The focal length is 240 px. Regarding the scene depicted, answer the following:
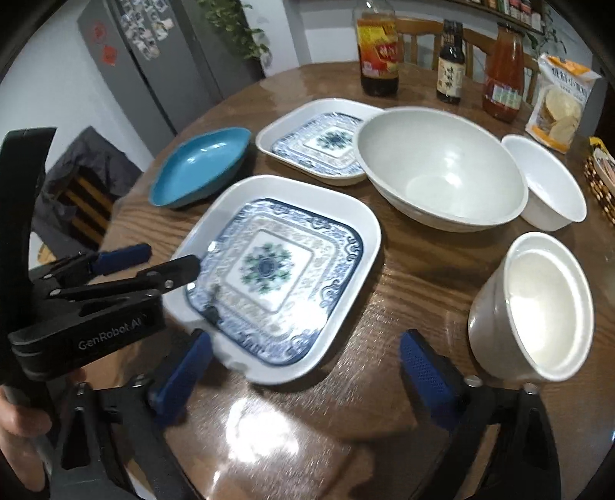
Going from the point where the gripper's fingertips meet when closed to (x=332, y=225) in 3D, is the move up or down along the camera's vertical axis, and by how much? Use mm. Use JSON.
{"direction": "up", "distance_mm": 66}

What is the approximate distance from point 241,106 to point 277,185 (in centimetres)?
29.9

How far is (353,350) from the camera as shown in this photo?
0.141 meters

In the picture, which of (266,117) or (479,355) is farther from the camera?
(266,117)

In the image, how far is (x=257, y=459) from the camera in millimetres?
113

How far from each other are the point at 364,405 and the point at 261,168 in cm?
24.5

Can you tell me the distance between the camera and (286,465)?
109 millimetres

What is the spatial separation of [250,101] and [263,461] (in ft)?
1.710

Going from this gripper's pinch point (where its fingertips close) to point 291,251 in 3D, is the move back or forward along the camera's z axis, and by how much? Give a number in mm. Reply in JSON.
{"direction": "forward", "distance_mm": 53}

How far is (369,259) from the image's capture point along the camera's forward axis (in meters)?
0.149

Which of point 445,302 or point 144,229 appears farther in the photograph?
point 144,229

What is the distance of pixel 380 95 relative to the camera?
0.969 feet

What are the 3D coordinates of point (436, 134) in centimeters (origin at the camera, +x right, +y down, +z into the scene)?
(12.4, -12.1, 17.4)

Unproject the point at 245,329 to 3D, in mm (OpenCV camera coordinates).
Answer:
(-42, 47, 159)

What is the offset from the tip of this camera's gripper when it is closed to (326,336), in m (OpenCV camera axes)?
(0.012, 0.008, 0.009)

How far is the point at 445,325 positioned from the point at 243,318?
0.141 meters

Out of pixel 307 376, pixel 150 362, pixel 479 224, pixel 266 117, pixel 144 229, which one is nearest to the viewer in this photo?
pixel 479 224

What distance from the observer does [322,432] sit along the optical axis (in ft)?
0.386

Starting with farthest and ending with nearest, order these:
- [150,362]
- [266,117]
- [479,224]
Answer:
[266,117], [150,362], [479,224]

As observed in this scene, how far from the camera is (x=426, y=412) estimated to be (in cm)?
11.1

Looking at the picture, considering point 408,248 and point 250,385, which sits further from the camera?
point 408,248

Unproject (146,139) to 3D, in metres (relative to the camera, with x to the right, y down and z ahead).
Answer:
(-1.145, -0.887, 1.253)

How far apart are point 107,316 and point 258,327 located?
0.337 feet

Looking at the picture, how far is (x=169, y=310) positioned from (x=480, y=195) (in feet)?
0.924

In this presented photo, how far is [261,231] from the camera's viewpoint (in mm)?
197

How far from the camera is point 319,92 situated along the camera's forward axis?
33.9 centimetres

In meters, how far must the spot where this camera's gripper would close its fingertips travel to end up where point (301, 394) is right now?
0.046
